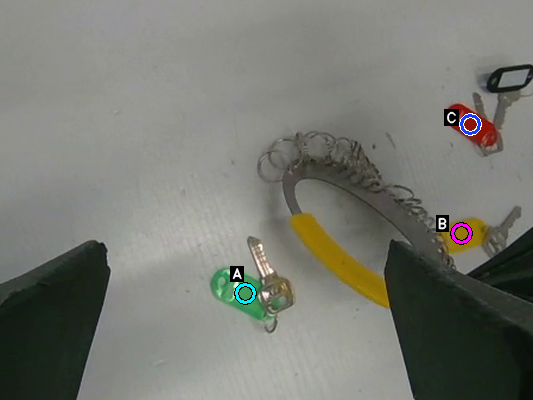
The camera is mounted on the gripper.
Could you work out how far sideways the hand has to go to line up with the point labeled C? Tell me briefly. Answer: I'd say 17.7 centimeters to the right.
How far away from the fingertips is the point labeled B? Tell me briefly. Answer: 26.9 centimeters from the fingertips.
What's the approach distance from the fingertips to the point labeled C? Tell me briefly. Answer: 20.2 centimeters ahead.
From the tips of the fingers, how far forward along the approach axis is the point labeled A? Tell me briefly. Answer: 6.1 centimeters or so.
